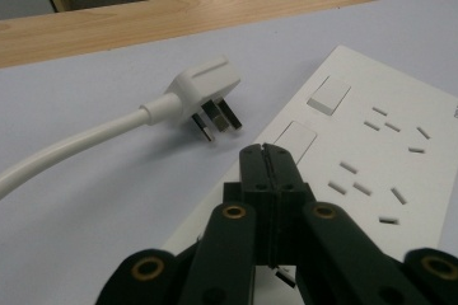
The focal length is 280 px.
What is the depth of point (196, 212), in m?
0.090
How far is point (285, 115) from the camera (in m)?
0.138
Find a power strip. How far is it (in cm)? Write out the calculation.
Pixel: (369, 127)
Opposite edges: (305, 82), (449, 196)
Size in pixels = √((449 − 305)² + (196 − 82)²) = 184 px
Physical size ≈ 8.6 cm
Distance from the camera = focal length × physical size ÷ size in pixels = 280 × 8.6 ÷ 184 = 13.1 cm
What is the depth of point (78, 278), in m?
0.113
